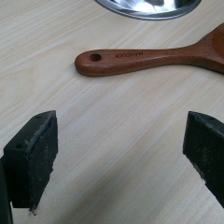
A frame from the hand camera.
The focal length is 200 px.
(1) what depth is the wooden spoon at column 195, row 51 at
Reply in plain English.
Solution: The wooden spoon at column 195, row 51 appears at a camera distance of 18.2 centimeters.
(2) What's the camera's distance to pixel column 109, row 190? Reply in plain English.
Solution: The distance between the camera and pixel column 109, row 190 comes out to 13.6 centimeters.
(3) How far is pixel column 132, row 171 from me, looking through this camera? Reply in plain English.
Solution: The camera sees pixel column 132, row 171 at a depth of 14.3 centimeters.
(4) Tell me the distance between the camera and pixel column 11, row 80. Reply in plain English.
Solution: Relative to the camera, pixel column 11, row 80 sits at a depth of 16.7 centimeters.
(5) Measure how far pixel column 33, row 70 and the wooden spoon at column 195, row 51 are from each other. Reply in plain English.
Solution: The distance of pixel column 33, row 70 from the wooden spoon at column 195, row 51 is about 14.4 centimeters.
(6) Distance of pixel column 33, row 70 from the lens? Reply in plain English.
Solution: The camera sees pixel column 33, row 70 at a depth of 17.4 centimeters.
